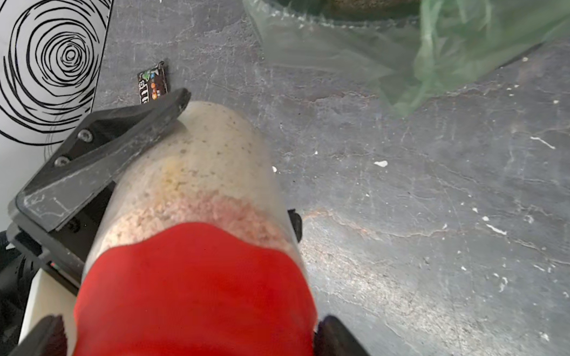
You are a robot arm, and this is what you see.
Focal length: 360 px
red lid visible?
Yes.
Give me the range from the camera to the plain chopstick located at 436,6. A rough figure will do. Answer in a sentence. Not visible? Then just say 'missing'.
missing
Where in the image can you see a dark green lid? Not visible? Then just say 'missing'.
missing
